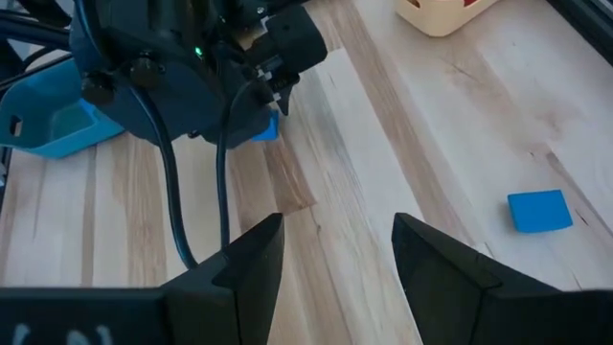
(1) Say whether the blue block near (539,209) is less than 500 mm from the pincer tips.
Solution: Yes.
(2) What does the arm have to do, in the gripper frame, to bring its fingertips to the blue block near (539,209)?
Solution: 174 mm right, 57 mm down, 128 mm forward.
